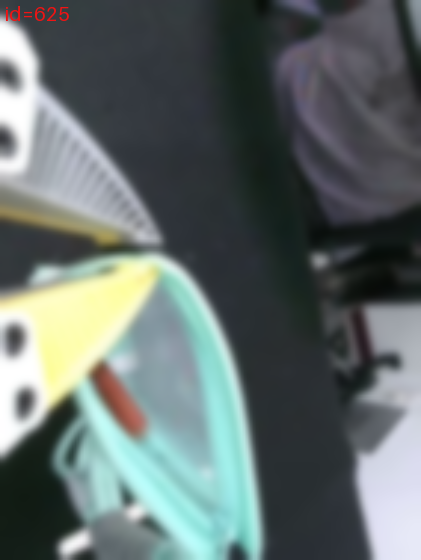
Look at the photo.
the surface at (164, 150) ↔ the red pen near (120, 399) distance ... 0.283m.
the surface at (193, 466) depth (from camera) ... 0.165m.
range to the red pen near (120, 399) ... 0.168m.
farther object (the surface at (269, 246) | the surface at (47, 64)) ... The surface at (269, 246).
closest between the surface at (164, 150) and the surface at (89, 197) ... The surface at (89, 197).
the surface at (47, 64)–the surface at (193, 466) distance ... 0.341m.
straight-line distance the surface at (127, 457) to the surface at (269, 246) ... 0.318m.
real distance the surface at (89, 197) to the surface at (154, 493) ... 0.119m.
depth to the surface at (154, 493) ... 0.157m.
